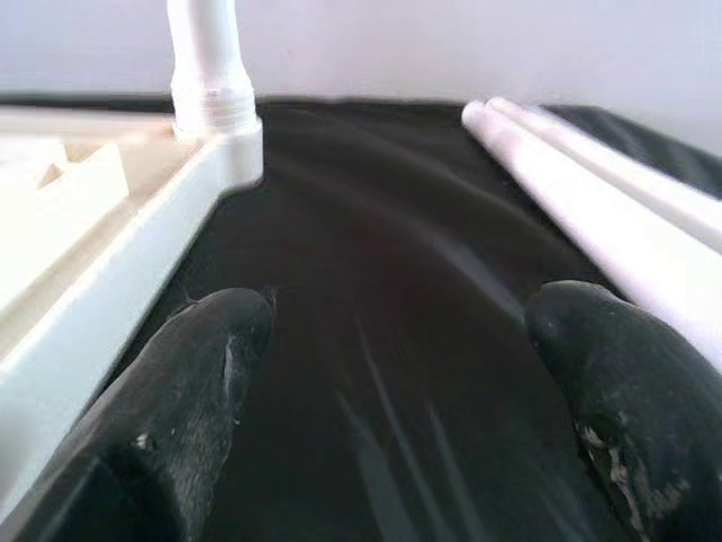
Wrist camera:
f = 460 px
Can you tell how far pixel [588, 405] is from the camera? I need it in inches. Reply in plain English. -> The camera sees pixel [588, 405] at a depth of 2.8 in.
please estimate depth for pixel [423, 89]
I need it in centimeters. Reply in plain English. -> The camera sees pixel [423, 89] at a depth of 51.5 cm.
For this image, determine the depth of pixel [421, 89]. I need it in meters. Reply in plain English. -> From the lens, pixel [421, 89] is about 0.515 m away.
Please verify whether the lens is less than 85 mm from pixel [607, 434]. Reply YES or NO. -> YES
